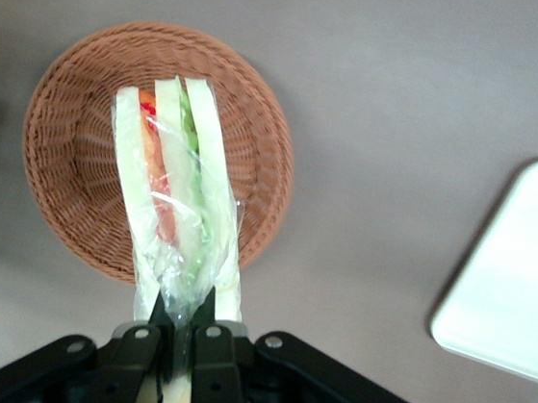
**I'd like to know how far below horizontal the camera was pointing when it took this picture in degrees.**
70 degrees

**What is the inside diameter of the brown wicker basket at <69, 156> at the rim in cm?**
27 centimeters

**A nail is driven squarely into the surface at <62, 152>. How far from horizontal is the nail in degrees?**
28 degrees

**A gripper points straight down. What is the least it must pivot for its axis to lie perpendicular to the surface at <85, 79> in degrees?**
63 degrees

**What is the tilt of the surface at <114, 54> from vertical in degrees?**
30 degrees

